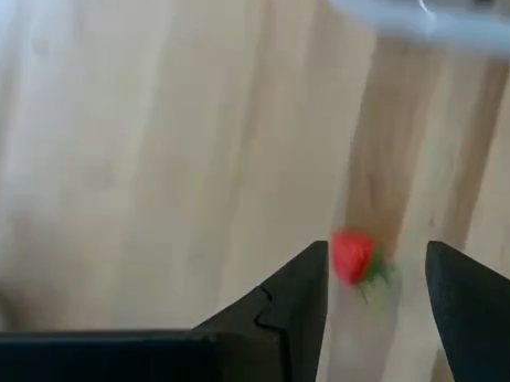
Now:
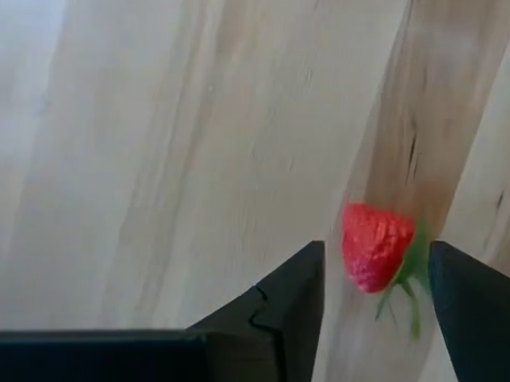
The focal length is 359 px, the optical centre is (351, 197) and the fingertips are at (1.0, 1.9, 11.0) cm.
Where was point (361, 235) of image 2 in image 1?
[342, 254]
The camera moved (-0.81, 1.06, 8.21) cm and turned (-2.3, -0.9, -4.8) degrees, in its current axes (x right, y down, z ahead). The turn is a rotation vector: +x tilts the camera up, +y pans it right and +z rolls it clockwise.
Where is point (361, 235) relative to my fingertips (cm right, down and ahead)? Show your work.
Same point in image 1: (342, 254)
Lens distortion: small
Without the rotation = (342, 254) rotated by (2.3, 0.9, 4.8) degrees = (344, 239)
Parallax in x = 344 - 361 = -17 px
Pixels from centre = 344 - 351 = -7 px
Depth = (focal length * move right - pixels from centre * move ahead) / parallax = (359 * (-0.81) - (-7) * 8.21) / (-17) = (-290.79 - (-57.47)) / (-17) = -233.32 / (-17) = 13.7 cm
Right of the camera = (x - centre x) * depth / focal length = (361 - 351) * 13.7 / 359 = 0.4 cm
Down from the camera = (y - centre y) * depth / focal length = (235 - 197) * 13.7 / 359 = 1.5 cm
From the fingertips = (right, down, depth) - fingertips = (0.4, 1.5, 13.7) - (1.0, 1.9, 11.0) = (-0.6, -0.4, 2.7) cm
Between the fingers? no
